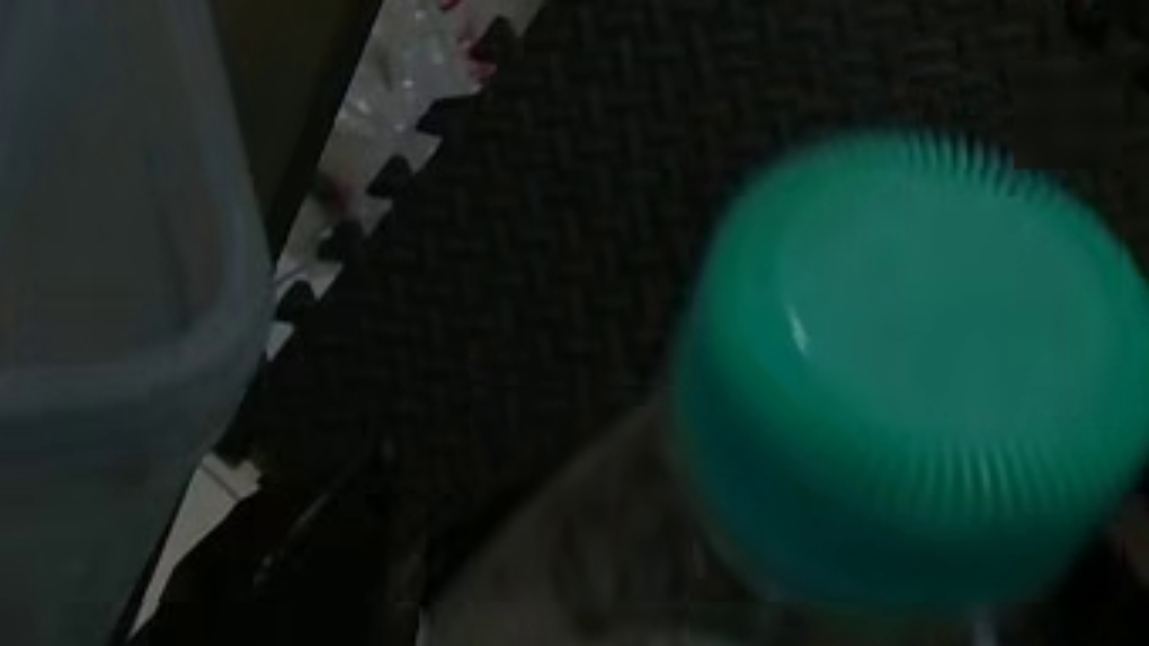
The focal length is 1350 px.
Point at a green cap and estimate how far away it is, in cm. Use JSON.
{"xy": [924, 370], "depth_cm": 8.4}
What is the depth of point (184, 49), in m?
0.227
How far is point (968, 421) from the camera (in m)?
0.082
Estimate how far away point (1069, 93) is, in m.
0.813
